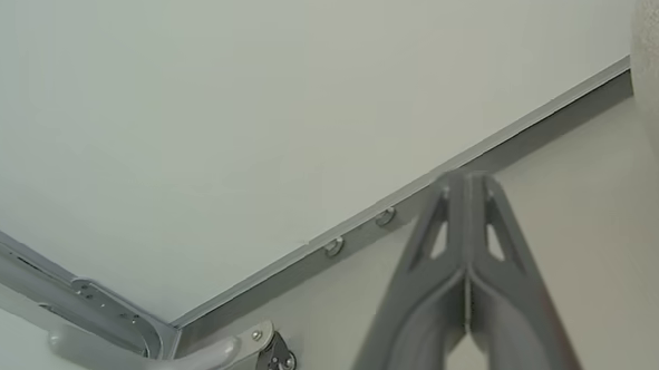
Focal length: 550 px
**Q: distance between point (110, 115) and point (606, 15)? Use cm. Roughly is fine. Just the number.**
61

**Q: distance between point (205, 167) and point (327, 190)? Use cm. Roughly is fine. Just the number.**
16

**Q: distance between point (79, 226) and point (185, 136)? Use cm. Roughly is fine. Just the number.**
22

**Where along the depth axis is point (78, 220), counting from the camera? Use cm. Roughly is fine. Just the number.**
82

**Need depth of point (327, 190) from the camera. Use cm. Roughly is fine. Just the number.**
78

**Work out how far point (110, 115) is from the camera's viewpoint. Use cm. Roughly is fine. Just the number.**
71

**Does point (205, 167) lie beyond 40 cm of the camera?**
Yes.

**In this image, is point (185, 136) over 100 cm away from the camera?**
No.

